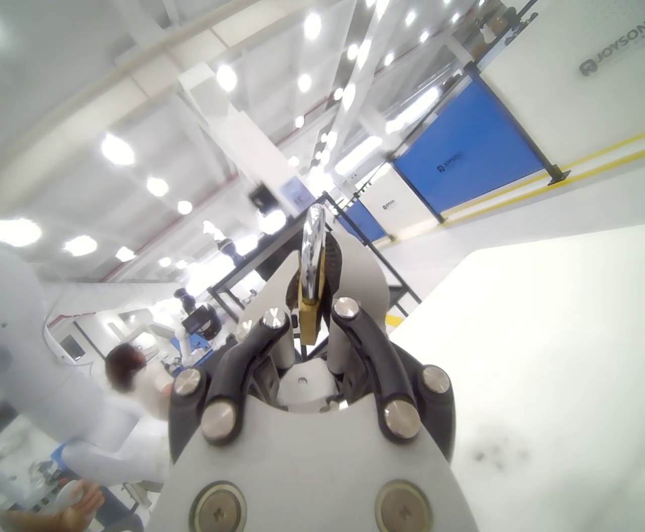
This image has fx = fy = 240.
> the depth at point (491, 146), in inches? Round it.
86 inches
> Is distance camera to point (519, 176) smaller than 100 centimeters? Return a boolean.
False
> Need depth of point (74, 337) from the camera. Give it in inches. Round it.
193 inches
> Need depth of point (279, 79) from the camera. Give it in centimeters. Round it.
435 centimeters
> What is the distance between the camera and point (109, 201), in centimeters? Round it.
404 centimeters
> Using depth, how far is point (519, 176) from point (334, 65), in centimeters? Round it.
443 centimeters
